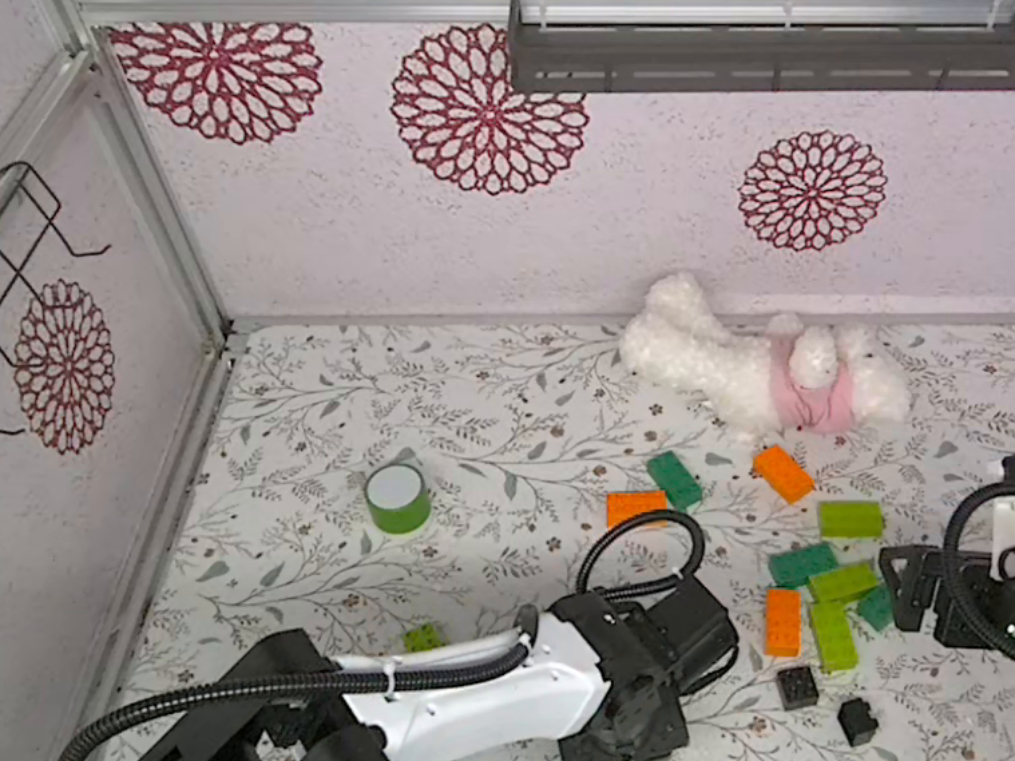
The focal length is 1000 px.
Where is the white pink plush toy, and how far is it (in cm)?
(782, 376), 104.7 cm
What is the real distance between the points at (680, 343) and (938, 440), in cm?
31.9
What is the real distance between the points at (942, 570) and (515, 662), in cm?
33.2
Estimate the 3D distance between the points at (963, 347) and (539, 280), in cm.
52.8
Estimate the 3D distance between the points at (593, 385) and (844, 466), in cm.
30.7
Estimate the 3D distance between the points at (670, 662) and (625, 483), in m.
0.41
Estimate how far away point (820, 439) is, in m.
1.12
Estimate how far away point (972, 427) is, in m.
1.14
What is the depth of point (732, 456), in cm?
110.9
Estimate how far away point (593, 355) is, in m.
1.21
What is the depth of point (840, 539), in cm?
104.0
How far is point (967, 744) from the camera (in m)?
0.90
